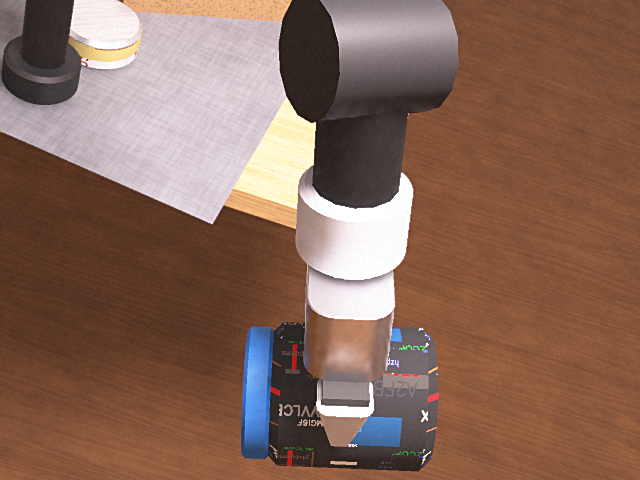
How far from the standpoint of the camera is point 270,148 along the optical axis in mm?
1116

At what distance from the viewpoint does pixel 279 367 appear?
0.59 metres

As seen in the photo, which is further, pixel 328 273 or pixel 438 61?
pixel 328 273

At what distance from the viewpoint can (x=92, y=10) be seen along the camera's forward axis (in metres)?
1.13

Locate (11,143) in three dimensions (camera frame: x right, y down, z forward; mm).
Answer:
(-539, -169, 1930)

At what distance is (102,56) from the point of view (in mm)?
1107

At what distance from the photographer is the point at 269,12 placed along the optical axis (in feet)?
4.11

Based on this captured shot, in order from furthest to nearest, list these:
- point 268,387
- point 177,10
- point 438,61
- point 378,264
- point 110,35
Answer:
point 177,10 > point 110,35 > point 268,387 > point 378,264 > point 438,61

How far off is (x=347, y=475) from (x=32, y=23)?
2.966 feet

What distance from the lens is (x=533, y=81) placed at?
2.52m

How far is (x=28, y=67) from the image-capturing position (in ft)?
3.43

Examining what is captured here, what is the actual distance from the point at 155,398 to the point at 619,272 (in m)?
0.98

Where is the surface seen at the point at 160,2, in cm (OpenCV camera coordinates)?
(-17.4, -25.9, 120.4)

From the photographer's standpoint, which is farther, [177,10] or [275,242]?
[275,242]

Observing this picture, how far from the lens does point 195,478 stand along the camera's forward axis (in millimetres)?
1586

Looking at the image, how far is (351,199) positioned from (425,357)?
0.12 metres

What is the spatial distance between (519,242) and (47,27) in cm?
129.7
